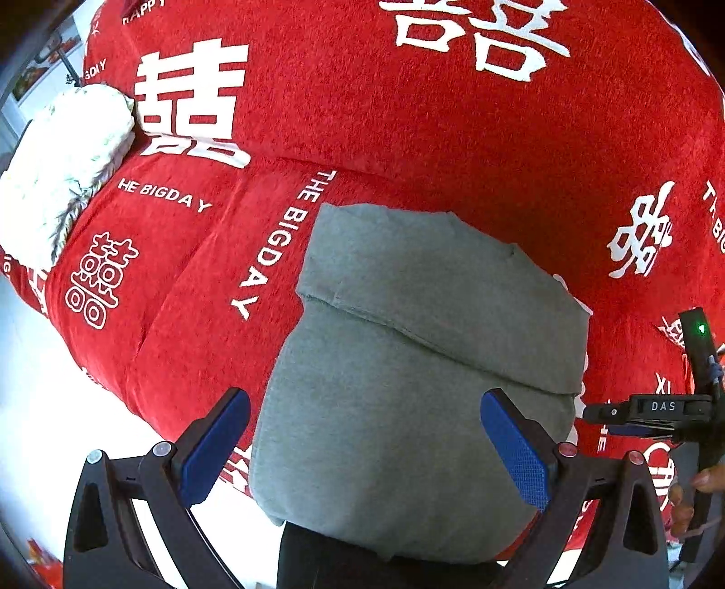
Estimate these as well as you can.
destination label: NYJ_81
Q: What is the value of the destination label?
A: NYJ_81
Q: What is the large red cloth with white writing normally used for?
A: Covering a bed
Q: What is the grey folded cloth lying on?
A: A red blanket
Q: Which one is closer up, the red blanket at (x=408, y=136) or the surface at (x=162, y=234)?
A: the red blanket at (x=408, y=136)
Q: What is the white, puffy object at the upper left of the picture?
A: A pillow or cushion
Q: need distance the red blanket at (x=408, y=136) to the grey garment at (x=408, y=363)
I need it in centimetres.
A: 29.9 cm
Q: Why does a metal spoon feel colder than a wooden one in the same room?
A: Metal conducts heat away from your hand faster than wood does.
